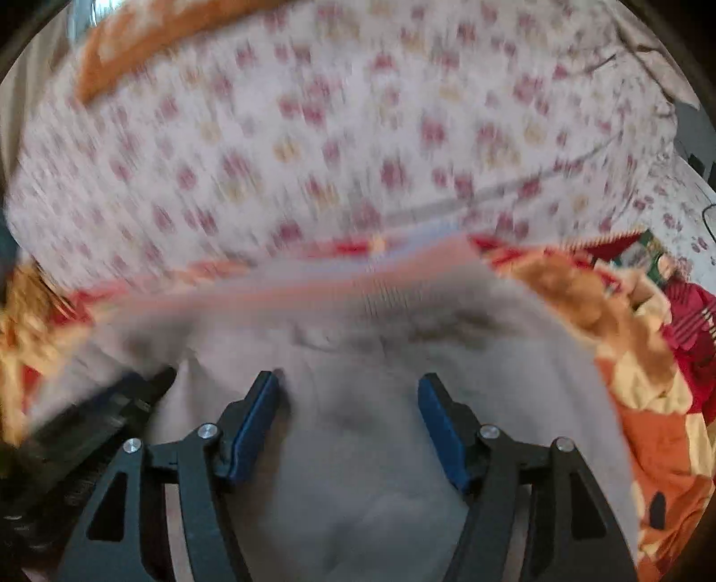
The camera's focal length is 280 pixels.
Q1. the depth at the spot at pixel (x=511, y=414)?
Options: 10 centimetres | 1 centimetre | 2 centimetres | 5 centimetres
A1. 10 centimetres

Q2. the depth at the spot at pixel (x=445, y=335)?
Options: 27 centimetres | 14 centimetres
A2. 14 centimetres

Q3. the depth at the spot at pixel (x=425, y=355)?
Options: 8 centimetres | 5 centimetres | 13 centimetres
A3. 13 centimetres

Q4. the depth at the spot at pixel (x=353, y=310)?
Options: 6 centimetres | 10 centimetres | 16 centimetres | 25 centimetres
A4. 16 centimetres

